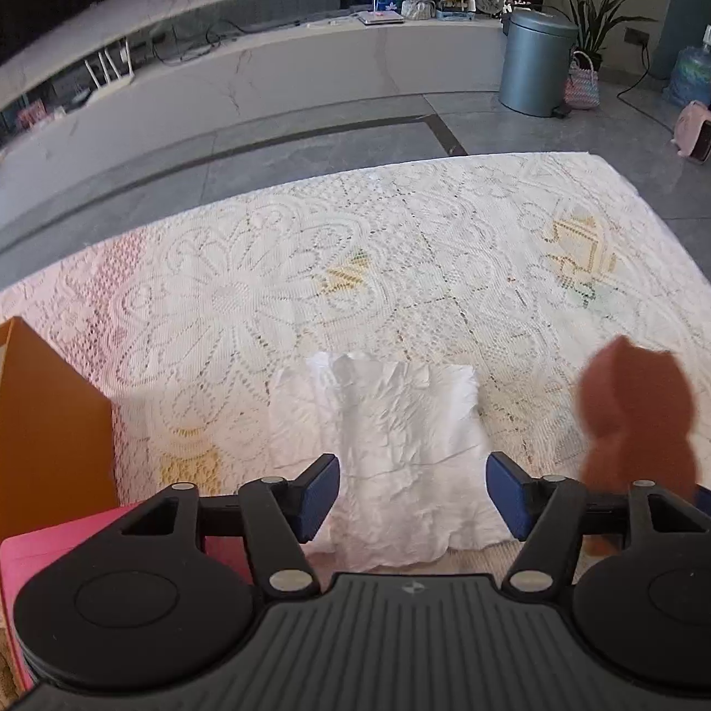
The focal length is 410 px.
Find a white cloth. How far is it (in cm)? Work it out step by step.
Location: (403, 429)
Endpoints: (359, 354), (405, 565)
Apparent span = sqrt((405 - 359)**2 + (565 - 354)**2) = 216 px
Actual span ~ 12.0 cm
Distance from the camera = focal length * actual span / apparent span = 410 * 12.0 / 216 = 22.8 cm
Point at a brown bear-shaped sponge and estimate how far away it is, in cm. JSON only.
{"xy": [634, 402], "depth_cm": 17.6}
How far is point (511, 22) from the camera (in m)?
1.049
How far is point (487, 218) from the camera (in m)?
0.352
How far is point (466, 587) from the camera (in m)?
0.059
